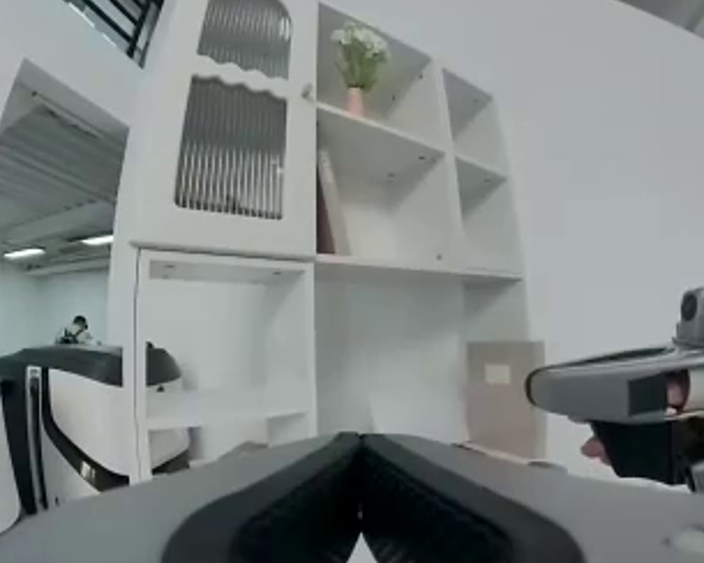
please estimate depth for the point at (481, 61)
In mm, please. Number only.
1132
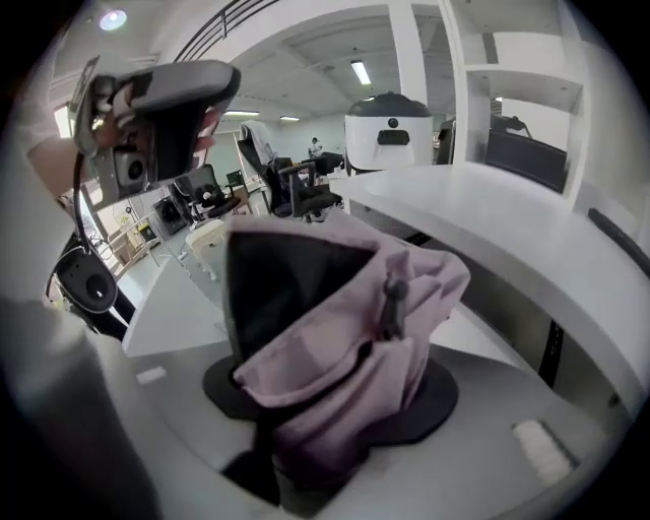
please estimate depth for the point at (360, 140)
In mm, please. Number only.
718
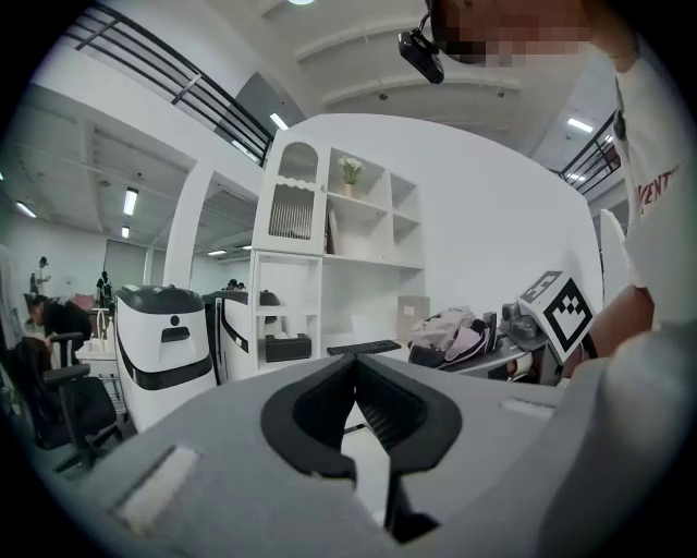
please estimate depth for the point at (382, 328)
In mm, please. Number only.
1097
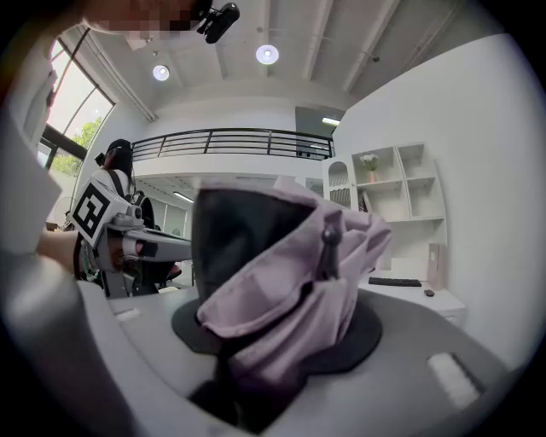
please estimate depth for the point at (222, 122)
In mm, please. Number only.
2875
